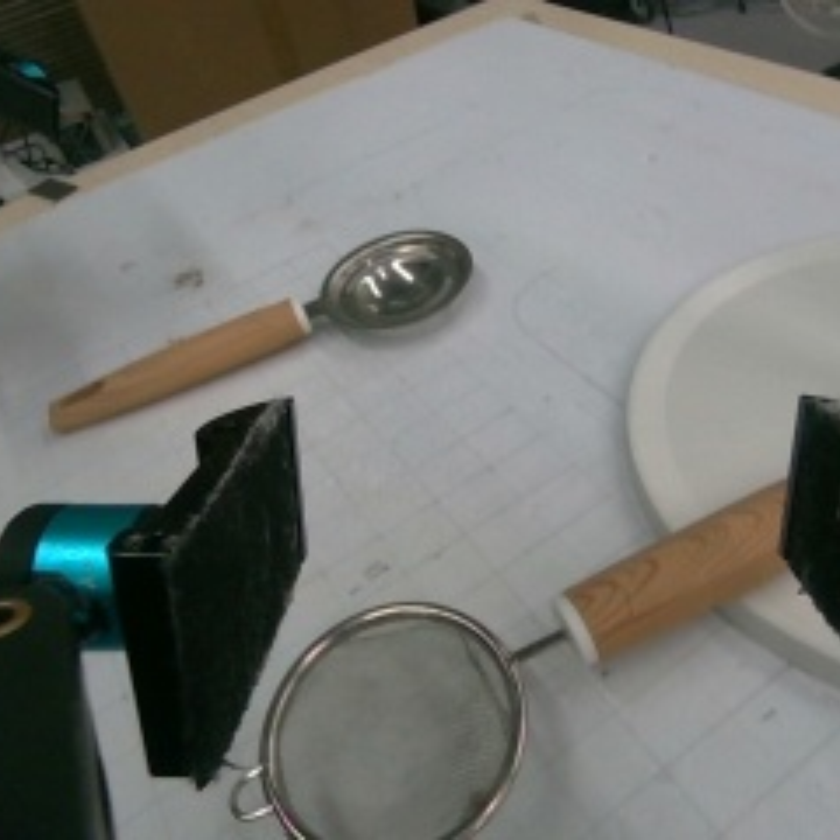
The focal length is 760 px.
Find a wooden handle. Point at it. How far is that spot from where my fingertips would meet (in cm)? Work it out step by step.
Where the fingertips would meet: at (526, 462), depth: about 11.2 cm
Wooden handle: at (250, 337), depth: about 34.1 cm
Ahead = object depth - fingertip depth = 34.1 - 11.2 = 22.9 cm
Right of the fingertips: about -10.5 cm
Down from the fingertips: about -4.2 cm
Total distance = sqrt(ahead^2 + right^2 + down^2) = sqrt(22.9^2 + (-10.5)^2 + (-4.2)^2) = 25.5 cm
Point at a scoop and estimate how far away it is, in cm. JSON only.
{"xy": [397, 281], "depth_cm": 35.9}
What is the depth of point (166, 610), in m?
0.069
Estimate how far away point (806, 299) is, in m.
0.296
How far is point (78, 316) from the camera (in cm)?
41.4
